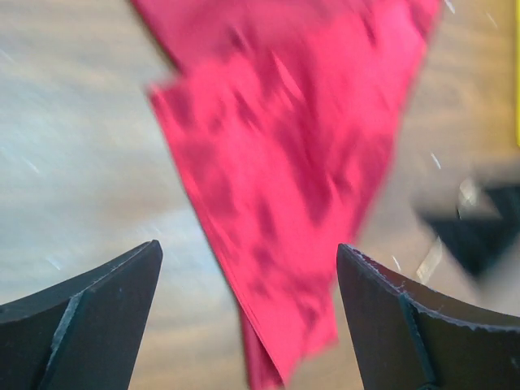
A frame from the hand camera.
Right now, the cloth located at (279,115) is 19 cm from the gripper tips.
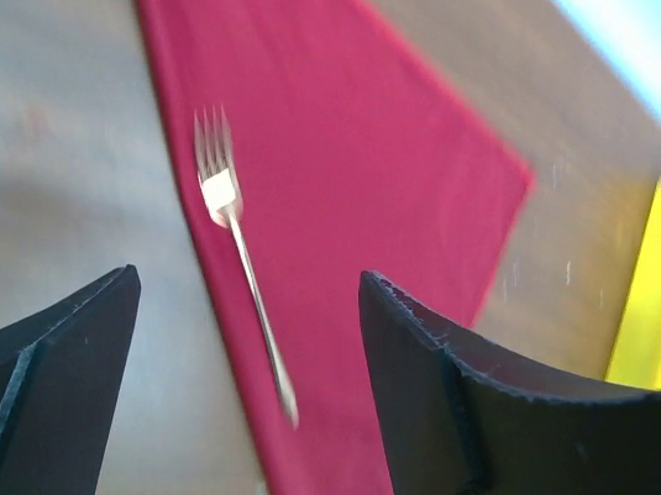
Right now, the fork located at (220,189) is 15 cm from the gripper tips.
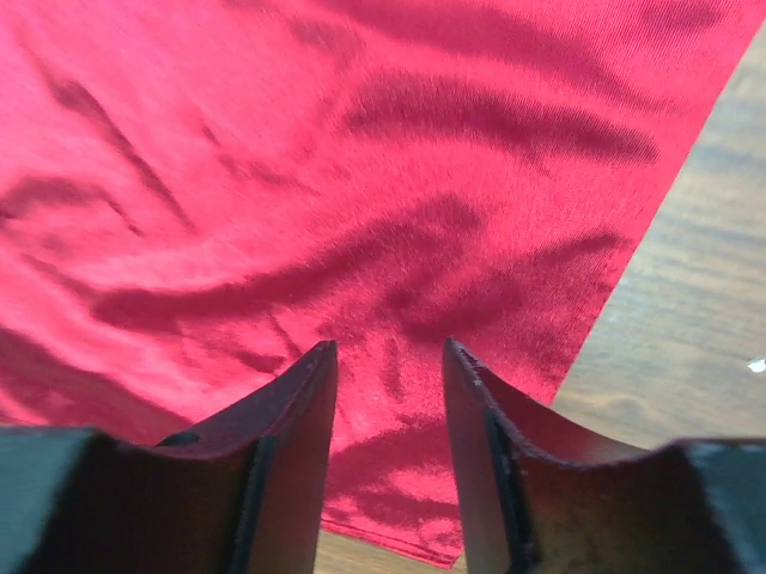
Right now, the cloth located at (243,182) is 8 cm from the gripper tips.
